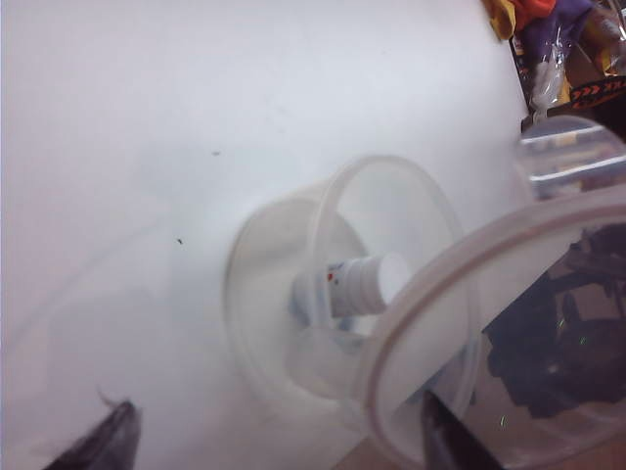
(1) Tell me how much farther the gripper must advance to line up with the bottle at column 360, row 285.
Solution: 13.7 cm
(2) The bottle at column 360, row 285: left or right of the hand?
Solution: Right
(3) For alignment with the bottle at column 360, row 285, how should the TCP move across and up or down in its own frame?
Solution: 3.0 cm to the right / 6.4 cm down
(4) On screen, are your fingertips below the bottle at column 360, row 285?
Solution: Yes
